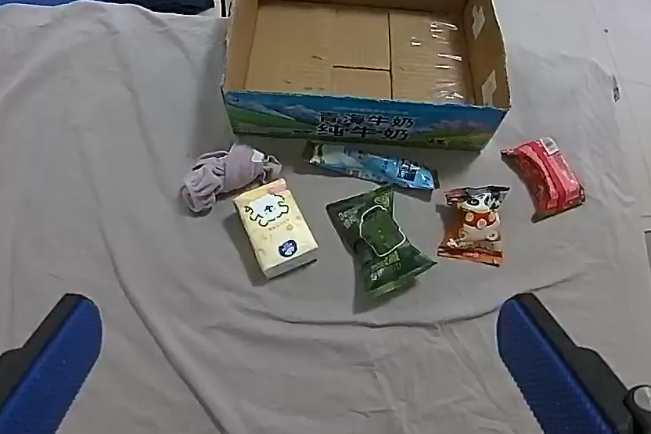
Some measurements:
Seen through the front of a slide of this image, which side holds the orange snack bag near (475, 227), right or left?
right
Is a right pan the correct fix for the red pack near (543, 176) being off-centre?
yes
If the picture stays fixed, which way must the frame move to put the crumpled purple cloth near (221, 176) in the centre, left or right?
left
